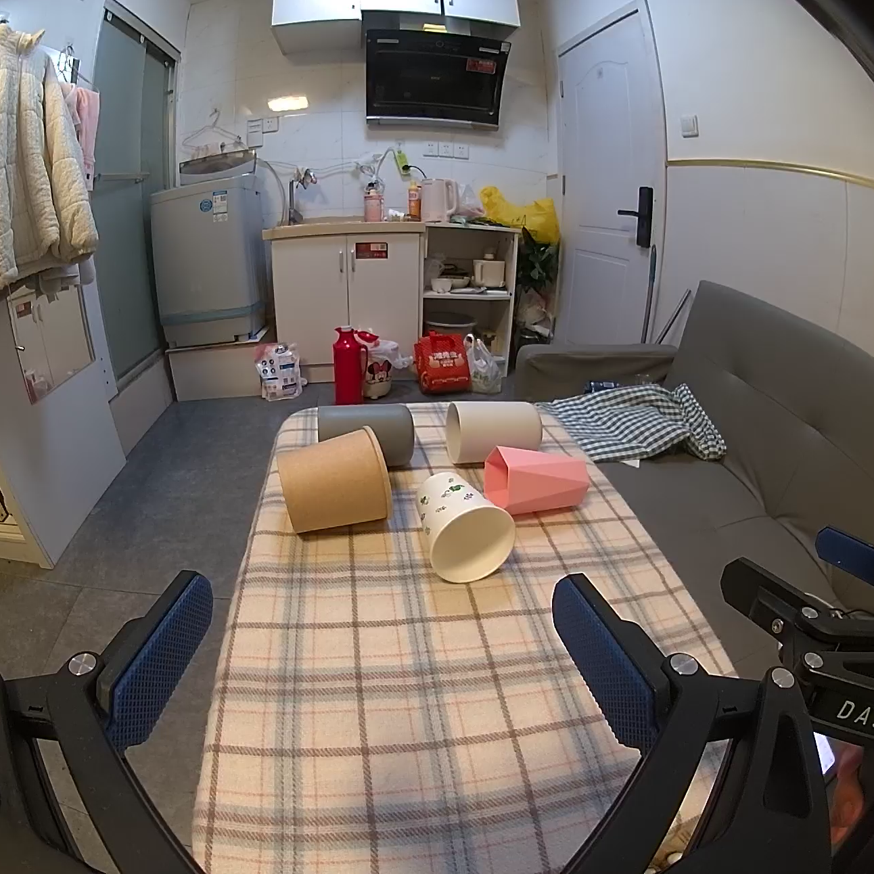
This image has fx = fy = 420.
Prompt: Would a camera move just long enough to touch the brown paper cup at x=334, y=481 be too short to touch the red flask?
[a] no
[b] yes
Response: b

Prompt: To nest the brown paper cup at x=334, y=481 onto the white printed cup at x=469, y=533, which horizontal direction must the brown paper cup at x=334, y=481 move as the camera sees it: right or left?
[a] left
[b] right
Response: b

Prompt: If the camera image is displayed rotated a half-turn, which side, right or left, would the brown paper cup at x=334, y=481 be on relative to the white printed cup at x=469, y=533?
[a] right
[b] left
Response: a

